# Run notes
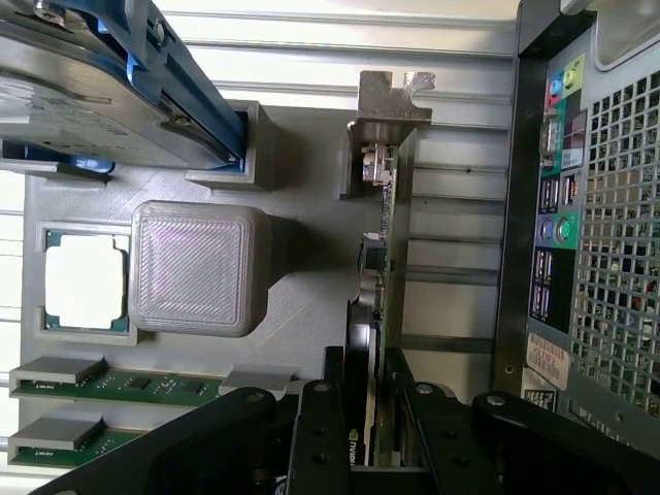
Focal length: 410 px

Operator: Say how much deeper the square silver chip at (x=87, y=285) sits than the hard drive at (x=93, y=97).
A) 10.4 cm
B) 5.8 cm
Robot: A
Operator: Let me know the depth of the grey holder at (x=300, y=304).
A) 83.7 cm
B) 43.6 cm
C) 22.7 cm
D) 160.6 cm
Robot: C
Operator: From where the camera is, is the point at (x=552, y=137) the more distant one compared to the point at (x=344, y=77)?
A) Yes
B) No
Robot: B
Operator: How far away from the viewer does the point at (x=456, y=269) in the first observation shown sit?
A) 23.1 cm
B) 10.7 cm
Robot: A
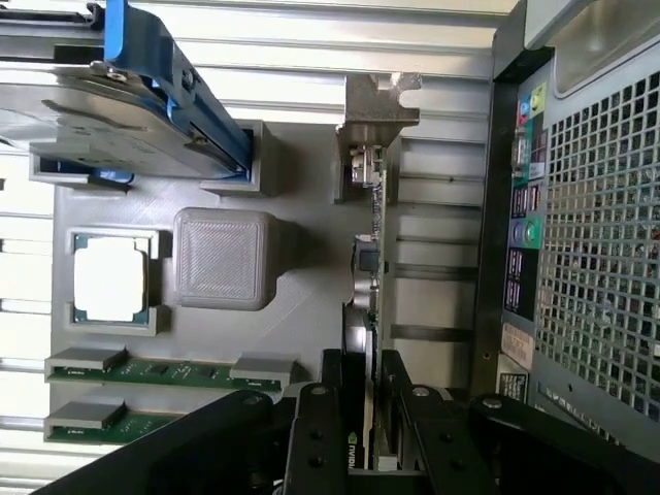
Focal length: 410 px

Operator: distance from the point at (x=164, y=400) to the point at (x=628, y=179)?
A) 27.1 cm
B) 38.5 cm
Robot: A
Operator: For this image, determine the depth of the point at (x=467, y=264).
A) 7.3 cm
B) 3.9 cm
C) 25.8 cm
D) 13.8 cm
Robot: C
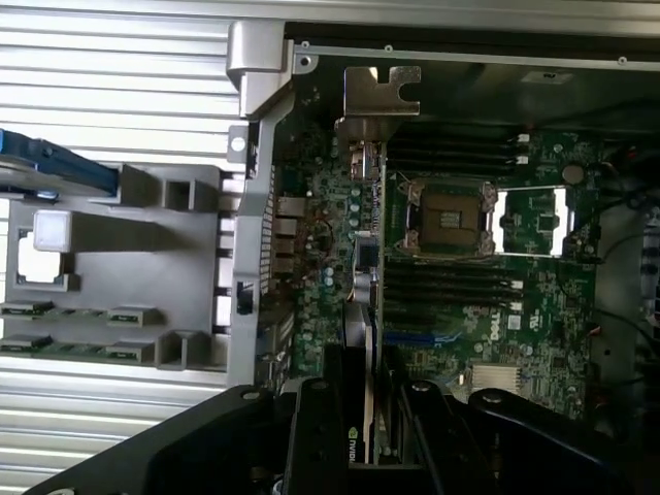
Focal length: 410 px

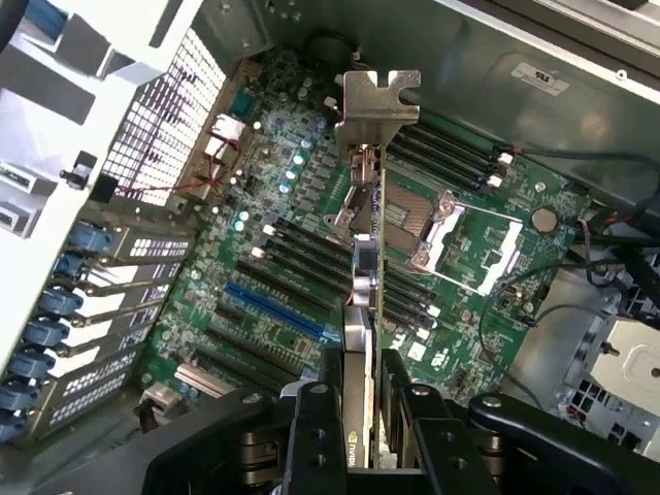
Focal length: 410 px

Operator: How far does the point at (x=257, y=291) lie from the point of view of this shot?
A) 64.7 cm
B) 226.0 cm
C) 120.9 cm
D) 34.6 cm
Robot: D
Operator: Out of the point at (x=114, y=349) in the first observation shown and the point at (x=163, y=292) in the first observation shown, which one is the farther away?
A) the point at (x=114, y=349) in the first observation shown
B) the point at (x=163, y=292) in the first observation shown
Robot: A
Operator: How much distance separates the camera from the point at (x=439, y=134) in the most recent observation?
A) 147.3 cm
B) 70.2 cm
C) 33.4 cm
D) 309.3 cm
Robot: C
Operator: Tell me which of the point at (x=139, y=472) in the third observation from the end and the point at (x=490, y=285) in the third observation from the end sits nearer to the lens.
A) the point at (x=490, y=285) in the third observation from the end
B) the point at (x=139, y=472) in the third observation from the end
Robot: B
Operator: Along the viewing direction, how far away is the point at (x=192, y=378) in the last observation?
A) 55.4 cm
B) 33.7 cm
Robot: B
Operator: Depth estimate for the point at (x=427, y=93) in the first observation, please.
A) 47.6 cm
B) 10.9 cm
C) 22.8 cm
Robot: C
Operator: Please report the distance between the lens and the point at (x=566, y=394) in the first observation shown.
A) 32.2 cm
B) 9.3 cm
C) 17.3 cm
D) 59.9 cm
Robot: C
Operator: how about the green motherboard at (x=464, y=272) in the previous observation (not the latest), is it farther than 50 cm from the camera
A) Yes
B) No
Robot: B
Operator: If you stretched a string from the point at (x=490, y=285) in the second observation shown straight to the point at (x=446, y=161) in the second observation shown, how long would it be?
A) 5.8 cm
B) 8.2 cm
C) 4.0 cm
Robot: B
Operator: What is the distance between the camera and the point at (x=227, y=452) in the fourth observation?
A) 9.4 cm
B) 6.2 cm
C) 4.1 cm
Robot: A
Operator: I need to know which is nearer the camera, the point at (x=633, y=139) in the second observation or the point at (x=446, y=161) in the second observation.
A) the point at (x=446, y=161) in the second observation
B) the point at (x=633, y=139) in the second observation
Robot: B
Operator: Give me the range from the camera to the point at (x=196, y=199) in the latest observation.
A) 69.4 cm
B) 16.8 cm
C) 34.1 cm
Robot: C
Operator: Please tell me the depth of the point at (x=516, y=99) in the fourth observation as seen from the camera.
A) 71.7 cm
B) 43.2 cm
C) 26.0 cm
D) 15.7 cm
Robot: C
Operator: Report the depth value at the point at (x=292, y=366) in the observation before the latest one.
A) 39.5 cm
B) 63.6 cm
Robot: A
